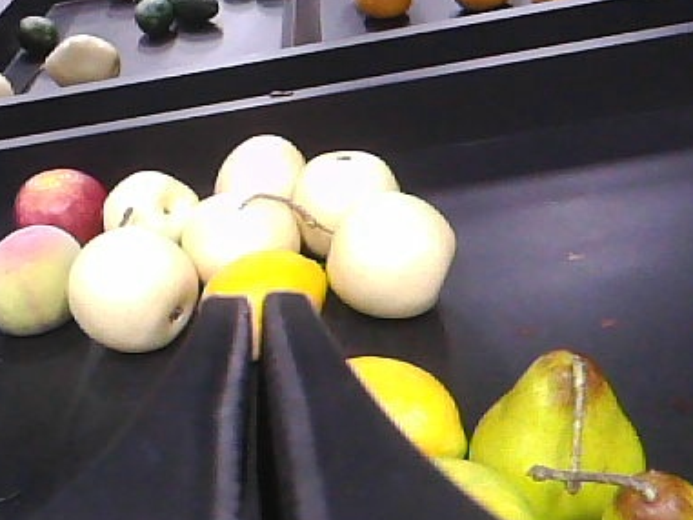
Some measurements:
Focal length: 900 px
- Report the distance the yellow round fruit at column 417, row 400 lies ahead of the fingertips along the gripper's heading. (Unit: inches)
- I'd say 10.2 inches.
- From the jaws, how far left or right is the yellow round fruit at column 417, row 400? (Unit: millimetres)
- 84 millimetres right, roughly.
